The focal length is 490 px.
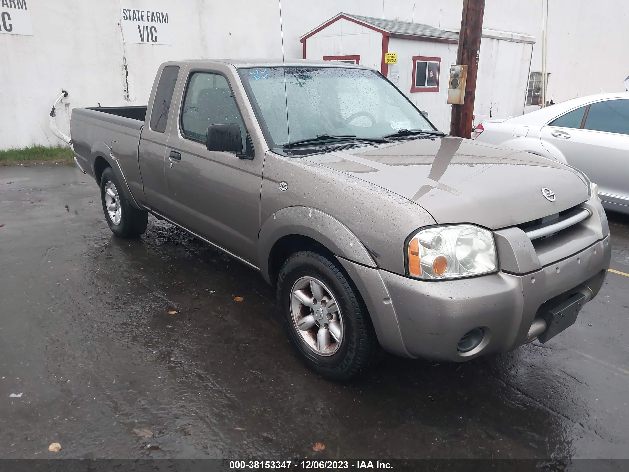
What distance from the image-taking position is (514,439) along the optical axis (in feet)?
8.59

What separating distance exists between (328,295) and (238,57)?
10.5 meters

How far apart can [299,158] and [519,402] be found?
1978 mm

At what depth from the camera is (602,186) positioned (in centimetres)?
600

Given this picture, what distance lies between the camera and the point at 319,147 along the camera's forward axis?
11.0 feet

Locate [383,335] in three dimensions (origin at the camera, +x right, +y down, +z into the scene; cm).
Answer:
(36, 52, 258)

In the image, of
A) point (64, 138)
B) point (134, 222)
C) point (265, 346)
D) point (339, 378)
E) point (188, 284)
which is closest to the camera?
point (339, 378)

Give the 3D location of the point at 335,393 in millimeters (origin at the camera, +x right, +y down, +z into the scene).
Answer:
(125, 943, 2951)

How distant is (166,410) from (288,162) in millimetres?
1632

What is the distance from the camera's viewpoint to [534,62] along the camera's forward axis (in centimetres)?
1698

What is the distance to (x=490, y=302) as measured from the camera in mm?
2391

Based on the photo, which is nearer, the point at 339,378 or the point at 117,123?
the point at 339,378

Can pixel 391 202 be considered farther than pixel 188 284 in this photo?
No

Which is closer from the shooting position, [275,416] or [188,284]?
[275,416]

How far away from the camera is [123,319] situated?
12.5ft

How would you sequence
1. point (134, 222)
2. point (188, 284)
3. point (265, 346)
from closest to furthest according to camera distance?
point (265, 346) → point (188, 284) → point (134, 222)

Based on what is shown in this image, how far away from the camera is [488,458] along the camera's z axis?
249 cm

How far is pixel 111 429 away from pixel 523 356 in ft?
8.62

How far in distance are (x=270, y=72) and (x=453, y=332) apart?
94.1 inches

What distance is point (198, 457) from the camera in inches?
97.8

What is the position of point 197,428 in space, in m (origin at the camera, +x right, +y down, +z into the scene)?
(-0.63, 1.05, 2.68)

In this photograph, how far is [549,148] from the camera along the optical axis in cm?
634

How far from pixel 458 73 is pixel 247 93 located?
4969 millimetres
